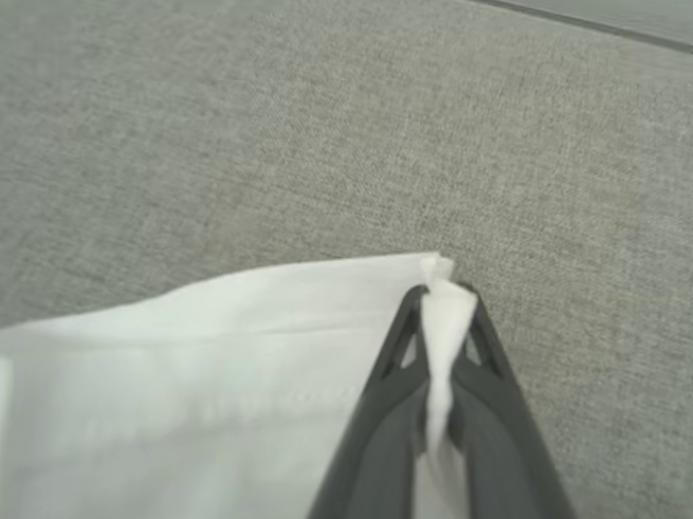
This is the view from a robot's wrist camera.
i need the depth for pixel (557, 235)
12.9 centimetres.
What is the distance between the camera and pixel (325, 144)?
14.5 centimetres.
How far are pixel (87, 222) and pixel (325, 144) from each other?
6.3 centimetres.
